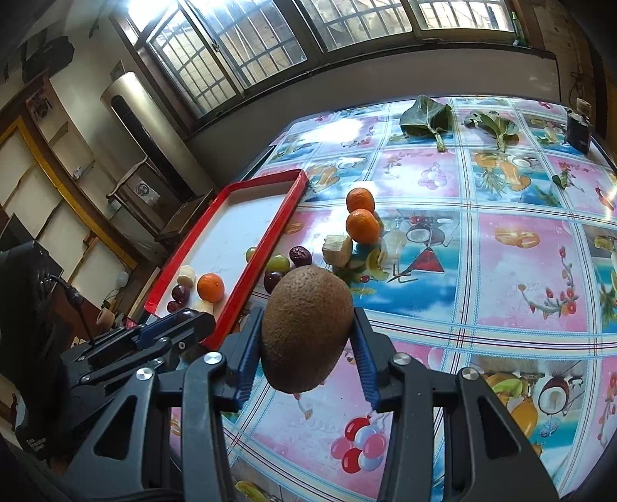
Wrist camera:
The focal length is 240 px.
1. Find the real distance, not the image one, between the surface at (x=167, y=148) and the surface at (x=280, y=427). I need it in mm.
About 1945 mm apart.
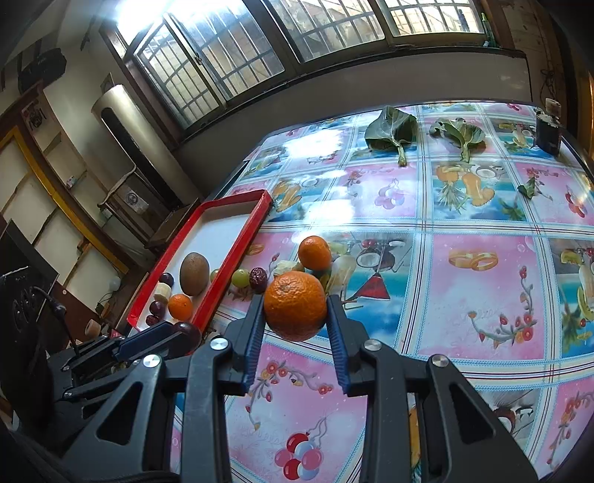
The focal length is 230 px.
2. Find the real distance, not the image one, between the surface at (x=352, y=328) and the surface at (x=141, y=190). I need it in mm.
About 1850 mm apart.
